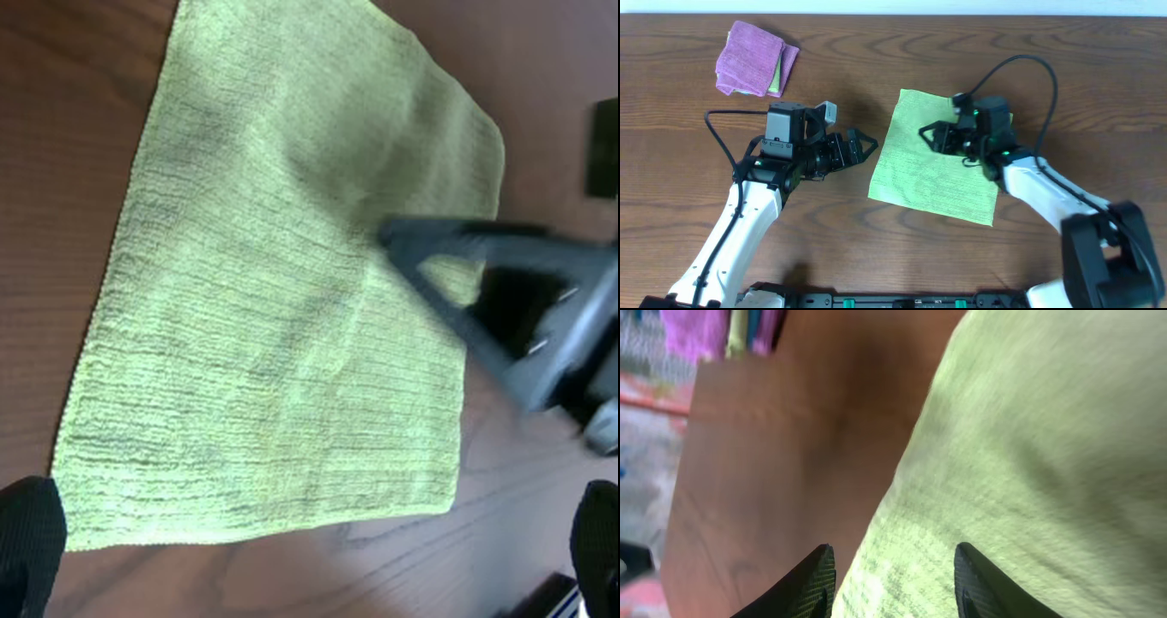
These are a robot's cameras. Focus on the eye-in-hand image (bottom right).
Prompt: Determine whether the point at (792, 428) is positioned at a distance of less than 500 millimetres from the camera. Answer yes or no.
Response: yes

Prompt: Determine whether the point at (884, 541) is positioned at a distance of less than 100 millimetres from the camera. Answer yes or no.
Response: no

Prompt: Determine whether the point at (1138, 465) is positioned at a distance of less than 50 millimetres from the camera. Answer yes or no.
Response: no

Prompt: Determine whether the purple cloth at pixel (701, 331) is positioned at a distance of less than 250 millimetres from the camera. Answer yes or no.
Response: no

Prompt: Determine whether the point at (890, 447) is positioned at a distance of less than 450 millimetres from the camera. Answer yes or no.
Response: yes

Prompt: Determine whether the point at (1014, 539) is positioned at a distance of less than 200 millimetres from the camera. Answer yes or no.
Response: yes

